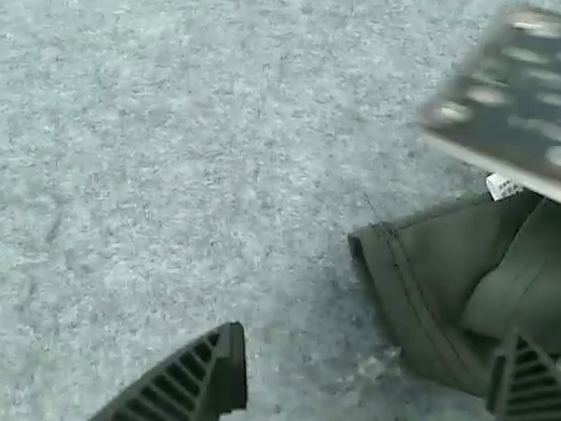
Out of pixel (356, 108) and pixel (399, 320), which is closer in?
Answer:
pixel (399, 320)
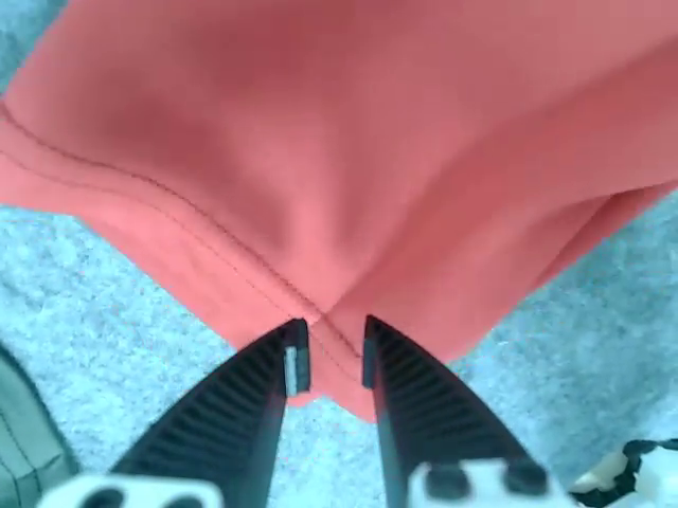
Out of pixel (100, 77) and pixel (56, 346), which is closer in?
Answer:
pixel (100, 77)
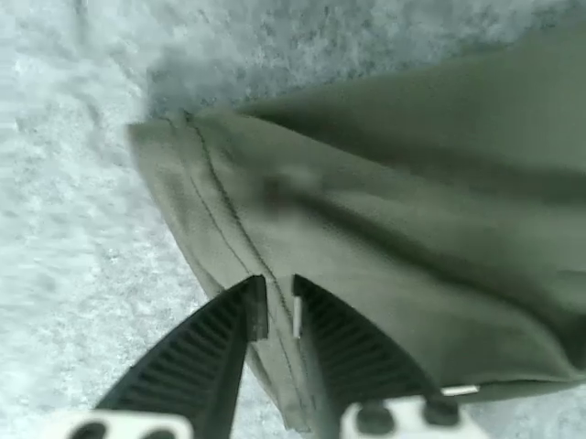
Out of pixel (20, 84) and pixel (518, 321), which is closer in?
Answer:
pixel (20, 84)
